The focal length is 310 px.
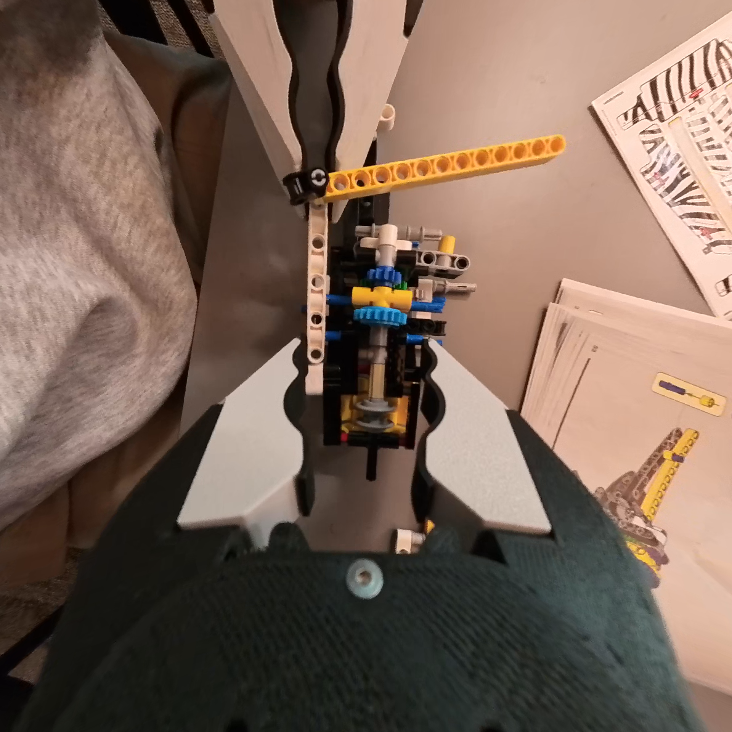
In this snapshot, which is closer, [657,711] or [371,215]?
[657,711]

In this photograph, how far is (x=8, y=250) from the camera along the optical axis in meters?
0.126

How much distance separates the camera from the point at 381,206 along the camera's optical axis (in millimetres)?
151

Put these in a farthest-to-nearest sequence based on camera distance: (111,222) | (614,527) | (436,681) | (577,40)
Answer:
(577,40)
(111,222)
(614,527)
(436,681)

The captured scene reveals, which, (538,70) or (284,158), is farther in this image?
(538,70)

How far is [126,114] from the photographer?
0.152m

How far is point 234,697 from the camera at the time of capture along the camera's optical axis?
39mm

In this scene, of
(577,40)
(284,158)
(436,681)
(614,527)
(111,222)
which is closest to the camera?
(436,681)

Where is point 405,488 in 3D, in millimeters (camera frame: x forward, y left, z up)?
(180, -23, -72)

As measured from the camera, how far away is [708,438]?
0.173m

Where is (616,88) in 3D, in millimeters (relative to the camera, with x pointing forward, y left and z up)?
(169, -138, 153)

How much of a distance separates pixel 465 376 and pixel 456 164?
0.088 metres

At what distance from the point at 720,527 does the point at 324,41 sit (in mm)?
343

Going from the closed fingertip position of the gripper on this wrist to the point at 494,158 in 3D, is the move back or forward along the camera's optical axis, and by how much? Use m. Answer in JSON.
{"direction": "back", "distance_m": 0.029}

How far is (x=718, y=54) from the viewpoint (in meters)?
0.168

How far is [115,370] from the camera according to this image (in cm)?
17.1

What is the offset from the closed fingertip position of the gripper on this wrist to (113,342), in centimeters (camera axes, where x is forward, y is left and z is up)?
(1.1, 13.5, -0.2)

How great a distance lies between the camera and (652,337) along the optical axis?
0.571 feet

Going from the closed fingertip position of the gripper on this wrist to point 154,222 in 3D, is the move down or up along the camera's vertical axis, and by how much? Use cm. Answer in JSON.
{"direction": "up", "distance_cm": 5.9}

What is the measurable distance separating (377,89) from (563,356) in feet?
0.514

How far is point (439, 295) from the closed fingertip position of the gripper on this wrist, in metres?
0.053

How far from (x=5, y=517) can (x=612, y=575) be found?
264 mm

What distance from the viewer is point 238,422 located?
0.085 m

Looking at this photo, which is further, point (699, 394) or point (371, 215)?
point (699, 394)

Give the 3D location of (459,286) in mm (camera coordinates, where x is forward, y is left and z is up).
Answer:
(169, -51, 44)

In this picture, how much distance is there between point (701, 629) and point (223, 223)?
0.323 metres
